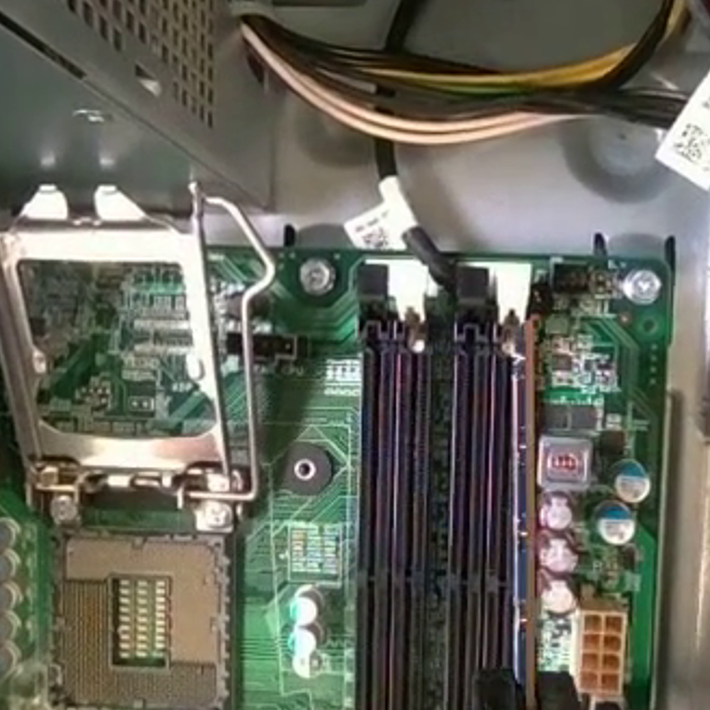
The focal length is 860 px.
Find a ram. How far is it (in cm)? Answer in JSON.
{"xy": [524, 514], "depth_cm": 18.8}
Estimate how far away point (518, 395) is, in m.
0.185
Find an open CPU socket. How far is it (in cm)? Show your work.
Location: (141, 618)
Edges: (56, 620), (227, 626)
Size in the image = √((227 - 56)² + (626 - 620)²) = 171 px
Real size ≈ 4.0 cm
Depth = focal length · real size / size in the image = 860 · 4.0 / 171 = 20.1 cm
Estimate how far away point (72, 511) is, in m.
0.196
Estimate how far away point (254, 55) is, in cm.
17.7
